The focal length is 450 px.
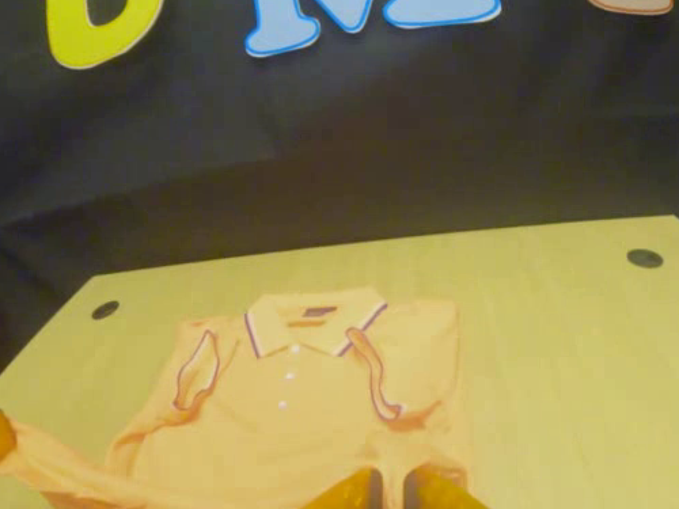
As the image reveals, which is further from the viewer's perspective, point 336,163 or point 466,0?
point 336,163

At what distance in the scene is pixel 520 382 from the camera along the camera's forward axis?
14.45 inches

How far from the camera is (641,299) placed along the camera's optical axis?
0.430 metres

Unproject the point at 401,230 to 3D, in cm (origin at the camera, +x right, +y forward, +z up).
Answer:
(9.8, 68.8, 4.5)

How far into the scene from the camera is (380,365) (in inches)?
16.07

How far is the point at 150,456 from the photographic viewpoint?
352 mm

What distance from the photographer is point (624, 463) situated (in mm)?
251

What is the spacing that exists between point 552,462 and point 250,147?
0.596m

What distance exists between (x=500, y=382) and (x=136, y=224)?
0.670 meters

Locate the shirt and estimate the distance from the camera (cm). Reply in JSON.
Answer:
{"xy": [292, 403], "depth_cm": 40.0}

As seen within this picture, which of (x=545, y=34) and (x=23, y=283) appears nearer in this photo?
(x=545, y=34)

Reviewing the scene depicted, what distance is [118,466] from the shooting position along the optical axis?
13.17 inches

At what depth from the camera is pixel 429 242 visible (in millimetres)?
672

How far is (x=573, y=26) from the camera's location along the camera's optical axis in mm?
442

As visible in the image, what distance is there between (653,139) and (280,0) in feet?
1.948

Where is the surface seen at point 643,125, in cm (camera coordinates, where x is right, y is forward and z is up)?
(44.5, 50.7, 23.7)

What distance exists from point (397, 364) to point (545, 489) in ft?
0.648

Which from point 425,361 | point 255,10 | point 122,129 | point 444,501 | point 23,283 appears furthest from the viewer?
point 23,283
